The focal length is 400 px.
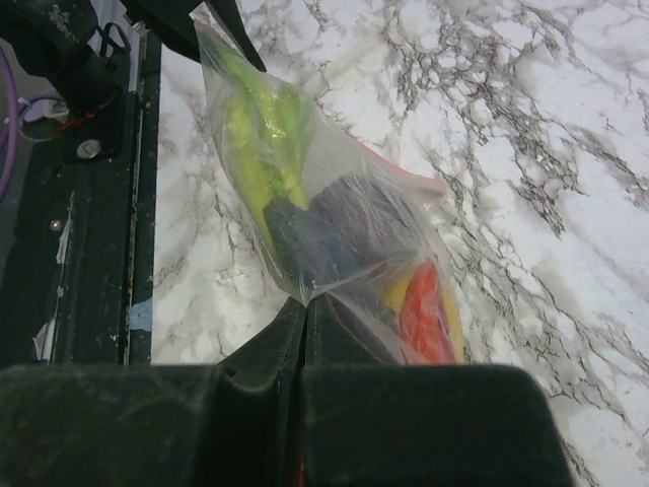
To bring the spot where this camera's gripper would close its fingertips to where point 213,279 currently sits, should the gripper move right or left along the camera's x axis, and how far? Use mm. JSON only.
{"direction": "left", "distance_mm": 101}

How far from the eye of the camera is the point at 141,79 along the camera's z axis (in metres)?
0.54

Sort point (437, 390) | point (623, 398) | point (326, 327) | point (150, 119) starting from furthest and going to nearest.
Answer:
point (150, 119), point (623, 398), point (326, 327), point (437, 390)

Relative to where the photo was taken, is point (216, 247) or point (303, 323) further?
point (216, 247)

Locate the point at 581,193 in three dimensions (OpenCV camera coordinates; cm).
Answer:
(24.2, -5.0, 37.6)

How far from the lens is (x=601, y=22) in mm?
487

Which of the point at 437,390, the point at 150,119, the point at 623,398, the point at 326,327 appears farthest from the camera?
the point at 150,119

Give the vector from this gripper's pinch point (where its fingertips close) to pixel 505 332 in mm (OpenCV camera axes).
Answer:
(151, 51, 173)

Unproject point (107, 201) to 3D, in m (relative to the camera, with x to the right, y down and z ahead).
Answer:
(-0.240, -0.049, 0.433)

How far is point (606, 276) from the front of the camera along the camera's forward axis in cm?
33.5

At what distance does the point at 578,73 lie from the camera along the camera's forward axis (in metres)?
0.45

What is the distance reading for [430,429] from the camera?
0.03 metres

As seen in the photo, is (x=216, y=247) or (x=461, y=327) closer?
(x=461, y=327)

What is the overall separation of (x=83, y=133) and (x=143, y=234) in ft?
0.58

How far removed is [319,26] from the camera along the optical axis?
1.774 ft

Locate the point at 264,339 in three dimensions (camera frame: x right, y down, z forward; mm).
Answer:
(-15, 23, 96)

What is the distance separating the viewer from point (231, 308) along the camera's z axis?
0.36 m

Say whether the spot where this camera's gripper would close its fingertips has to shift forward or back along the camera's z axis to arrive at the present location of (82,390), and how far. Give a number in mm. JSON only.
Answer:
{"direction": "back", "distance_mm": 116}

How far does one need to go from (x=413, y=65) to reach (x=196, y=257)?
0.34 m

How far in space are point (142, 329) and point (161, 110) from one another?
0.28 meters

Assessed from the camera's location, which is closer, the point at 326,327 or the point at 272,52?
the point at 326,327

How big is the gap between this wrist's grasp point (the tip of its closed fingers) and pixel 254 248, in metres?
0.25

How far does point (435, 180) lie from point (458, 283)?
0.11m

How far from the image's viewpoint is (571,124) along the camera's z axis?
1.366 feet

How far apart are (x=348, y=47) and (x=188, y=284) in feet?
1.19

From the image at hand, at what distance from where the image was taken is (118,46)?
548 millimetres

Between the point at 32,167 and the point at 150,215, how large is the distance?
0.576 feet
